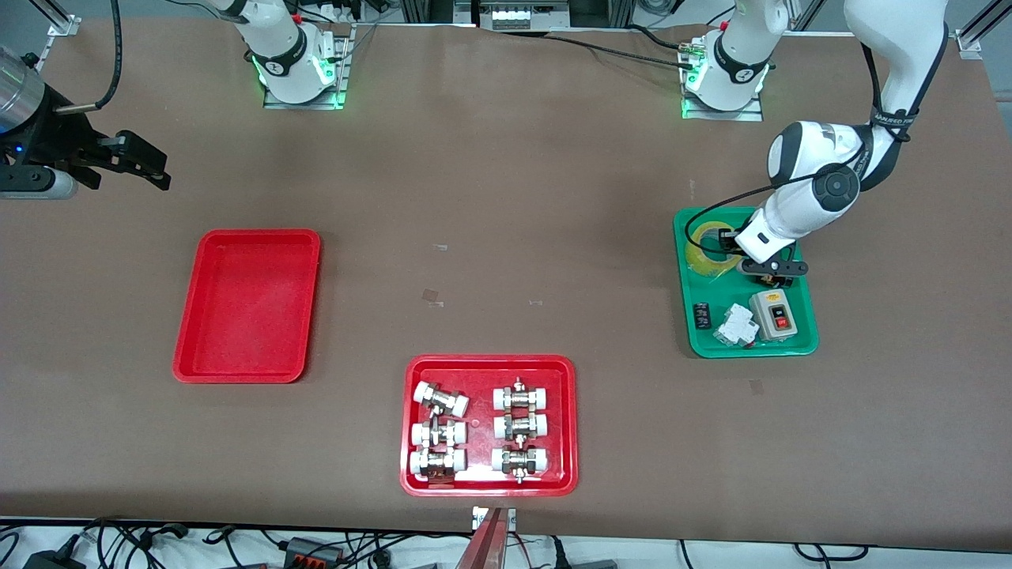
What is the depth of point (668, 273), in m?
1.125
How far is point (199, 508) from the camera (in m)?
0.974
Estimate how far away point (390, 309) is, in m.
1.102
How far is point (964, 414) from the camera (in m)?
1.028
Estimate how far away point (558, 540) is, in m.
0.953
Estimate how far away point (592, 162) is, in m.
1.215
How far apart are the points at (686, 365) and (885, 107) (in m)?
0.555
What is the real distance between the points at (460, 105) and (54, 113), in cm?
85.0
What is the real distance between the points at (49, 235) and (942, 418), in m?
1.941
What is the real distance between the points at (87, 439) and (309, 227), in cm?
59.4
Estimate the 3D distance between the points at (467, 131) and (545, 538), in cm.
89.7
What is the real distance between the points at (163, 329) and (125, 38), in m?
0.811
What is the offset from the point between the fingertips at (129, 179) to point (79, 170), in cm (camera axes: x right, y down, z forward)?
-4.4, -0.7, -2.6
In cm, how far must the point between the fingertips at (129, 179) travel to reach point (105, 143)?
10.9
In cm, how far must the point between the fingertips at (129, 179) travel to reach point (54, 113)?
15.2
